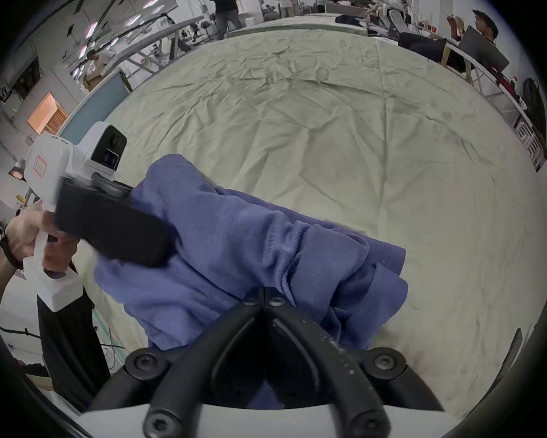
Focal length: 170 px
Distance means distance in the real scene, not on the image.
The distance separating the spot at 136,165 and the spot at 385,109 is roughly 39.0 cm.
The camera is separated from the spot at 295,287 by 10.4 cm.
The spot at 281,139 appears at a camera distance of 17.7 cm.
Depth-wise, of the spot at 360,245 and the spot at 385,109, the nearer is the spot at 360,245.
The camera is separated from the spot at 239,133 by 19.2 cm.
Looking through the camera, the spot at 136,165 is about 21.4 cm away.
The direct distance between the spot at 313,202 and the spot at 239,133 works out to 12.7 cm.
